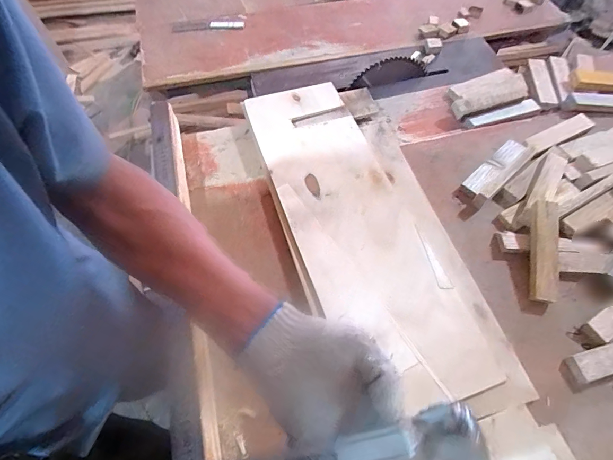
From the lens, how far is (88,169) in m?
0.282

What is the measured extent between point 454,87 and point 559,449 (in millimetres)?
670

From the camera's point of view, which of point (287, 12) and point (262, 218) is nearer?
point (262, 218)

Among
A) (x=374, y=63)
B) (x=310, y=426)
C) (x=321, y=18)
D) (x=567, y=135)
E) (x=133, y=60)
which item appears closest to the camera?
(x=310, y=426)

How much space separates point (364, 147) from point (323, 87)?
193 millimetres

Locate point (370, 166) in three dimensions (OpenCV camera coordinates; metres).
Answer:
(0.117, -0.117, 0.629)

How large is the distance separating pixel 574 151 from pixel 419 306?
434mm

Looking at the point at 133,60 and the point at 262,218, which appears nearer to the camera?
the point at 262,218

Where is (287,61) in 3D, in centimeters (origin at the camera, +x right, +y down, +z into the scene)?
(-4.6, -41.3, 84.2)

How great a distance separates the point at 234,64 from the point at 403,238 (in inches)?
22.90

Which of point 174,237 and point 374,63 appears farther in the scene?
point 374,63

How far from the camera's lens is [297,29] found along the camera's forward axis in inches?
35.76

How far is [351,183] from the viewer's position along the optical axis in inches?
23.90

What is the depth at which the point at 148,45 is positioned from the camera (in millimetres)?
855

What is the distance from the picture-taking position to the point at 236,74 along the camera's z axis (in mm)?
806

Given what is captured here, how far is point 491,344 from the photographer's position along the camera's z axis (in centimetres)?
47.7

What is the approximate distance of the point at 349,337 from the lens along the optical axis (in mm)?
269

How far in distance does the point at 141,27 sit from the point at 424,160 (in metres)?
0.804

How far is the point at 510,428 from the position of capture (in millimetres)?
425

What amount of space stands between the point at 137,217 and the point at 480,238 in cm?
51.4

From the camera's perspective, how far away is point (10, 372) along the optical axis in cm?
26.2

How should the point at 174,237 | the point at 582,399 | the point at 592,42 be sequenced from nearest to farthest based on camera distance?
the point at 174,237 < the point at 582,399 < the point at 592,42

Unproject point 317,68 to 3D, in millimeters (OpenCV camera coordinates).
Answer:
(26, -389, 828)
